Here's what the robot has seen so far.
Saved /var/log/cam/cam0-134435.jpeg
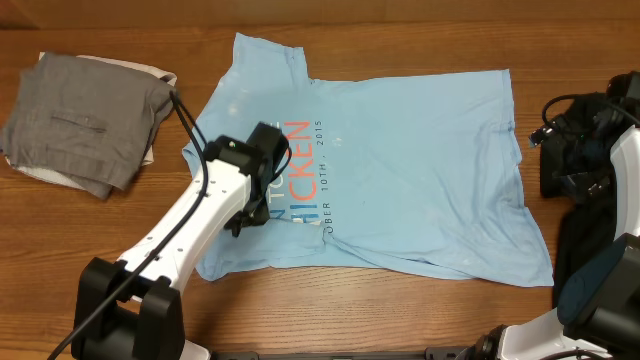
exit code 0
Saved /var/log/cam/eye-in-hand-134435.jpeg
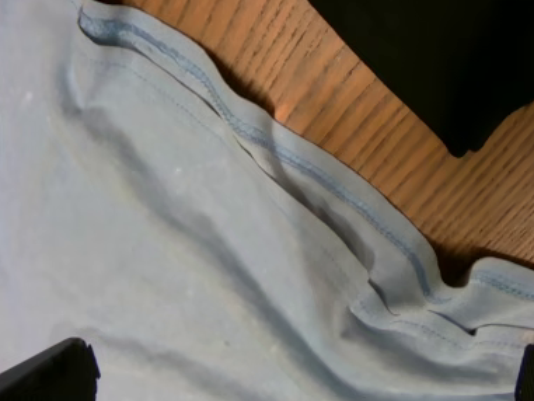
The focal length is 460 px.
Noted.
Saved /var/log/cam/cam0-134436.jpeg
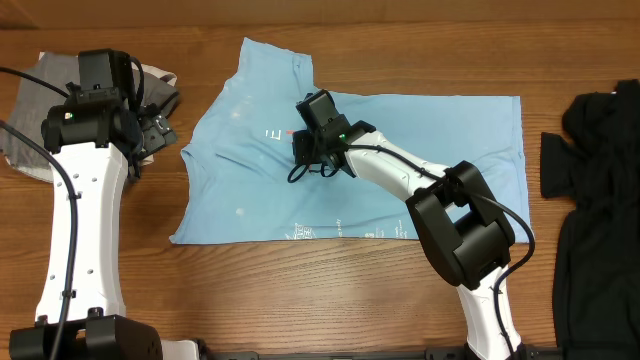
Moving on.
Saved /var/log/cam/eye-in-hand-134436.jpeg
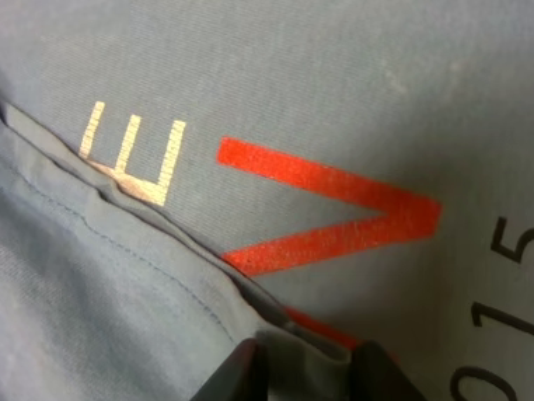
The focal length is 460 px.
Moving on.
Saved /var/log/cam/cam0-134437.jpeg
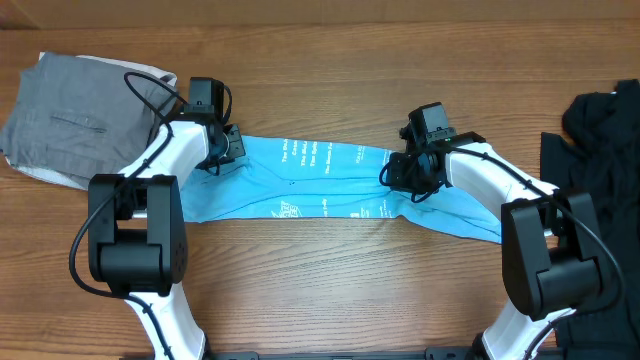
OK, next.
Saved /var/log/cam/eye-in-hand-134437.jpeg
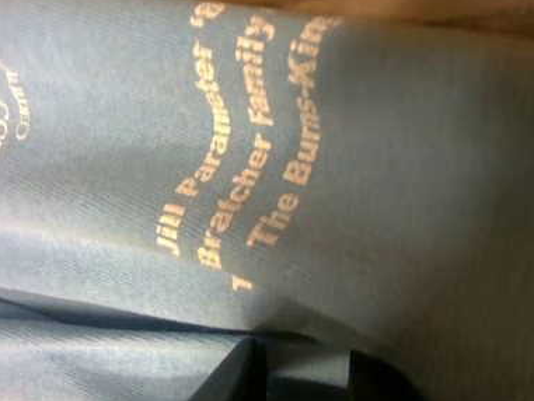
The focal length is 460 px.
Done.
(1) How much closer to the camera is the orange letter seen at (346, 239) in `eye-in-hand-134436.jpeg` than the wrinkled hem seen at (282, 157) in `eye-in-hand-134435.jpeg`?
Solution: 104 mm
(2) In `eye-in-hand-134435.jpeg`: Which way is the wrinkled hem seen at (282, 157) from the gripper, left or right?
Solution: left
